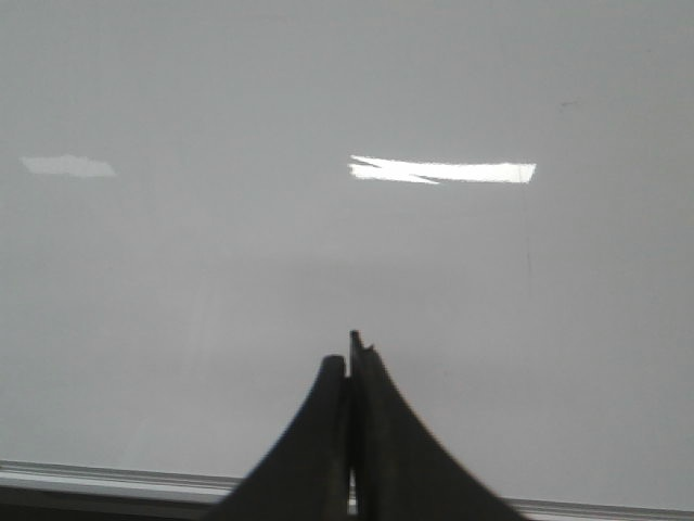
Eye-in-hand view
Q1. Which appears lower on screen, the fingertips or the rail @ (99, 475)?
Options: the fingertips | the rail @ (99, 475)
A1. the rail @ (99, 475)

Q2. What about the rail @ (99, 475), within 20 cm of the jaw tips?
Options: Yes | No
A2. No

